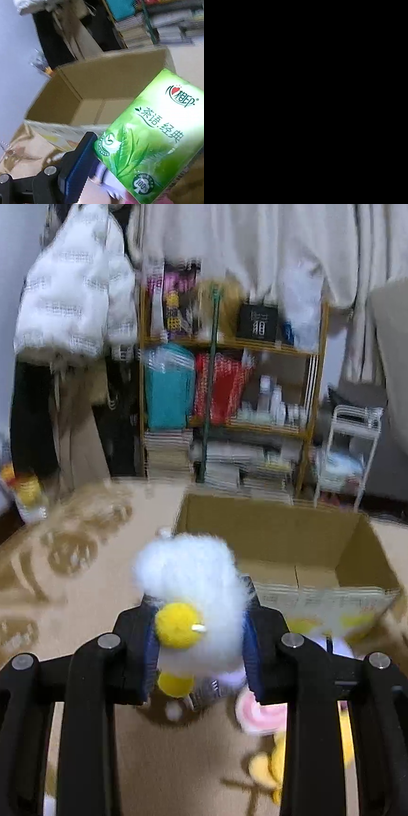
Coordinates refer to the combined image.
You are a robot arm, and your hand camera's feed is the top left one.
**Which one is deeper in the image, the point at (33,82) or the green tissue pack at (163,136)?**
The point at (33,82) sits farther back.

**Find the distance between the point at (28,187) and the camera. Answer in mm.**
Estimated at 74 millimeters.

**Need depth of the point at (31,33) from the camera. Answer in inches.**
49.4 inches from the camera.

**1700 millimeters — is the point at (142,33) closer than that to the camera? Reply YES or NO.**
YES

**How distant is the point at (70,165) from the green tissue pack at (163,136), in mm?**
Looks like 50 millimeters.

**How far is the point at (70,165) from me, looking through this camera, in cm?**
Roughly 8.4 centimeters from the viewpoint.

